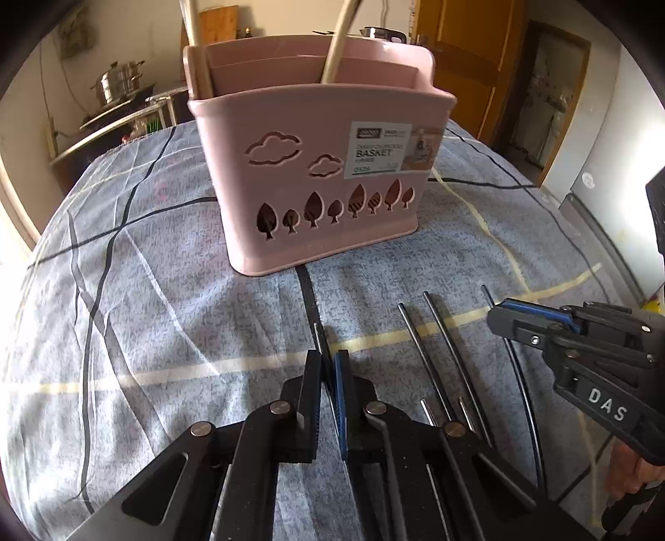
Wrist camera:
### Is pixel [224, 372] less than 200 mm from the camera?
Yes

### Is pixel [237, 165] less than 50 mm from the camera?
No

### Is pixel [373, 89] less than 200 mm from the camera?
Yes

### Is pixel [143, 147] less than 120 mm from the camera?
No

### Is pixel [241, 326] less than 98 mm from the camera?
No

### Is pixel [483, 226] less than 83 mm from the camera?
No

